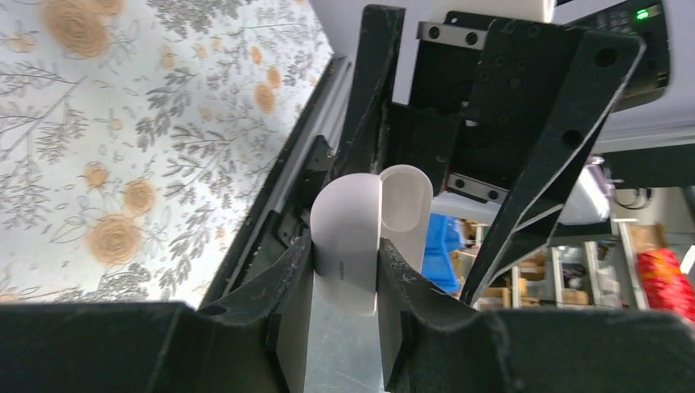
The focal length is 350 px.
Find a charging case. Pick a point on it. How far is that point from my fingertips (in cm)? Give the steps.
Where the fingertips would meet: at (343, 244), depth ≈ 14.9 cm
Charging case: at (370, 206), depth ≈ 12.0 cm
Forward = object depth − fingertip depth = 12.0 − 14.9 = -2.9 cm
Right of the fingertips ≈ 0.9 cm
Down from the fingertips ≈ -1.7 cm
Total distance = √(forward² + right² + down²) = √((-2.9)² + 0.9² + (-1.7)²) = 3.5 cm
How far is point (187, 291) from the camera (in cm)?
34.7
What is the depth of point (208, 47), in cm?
39.2
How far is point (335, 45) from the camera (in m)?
0.677
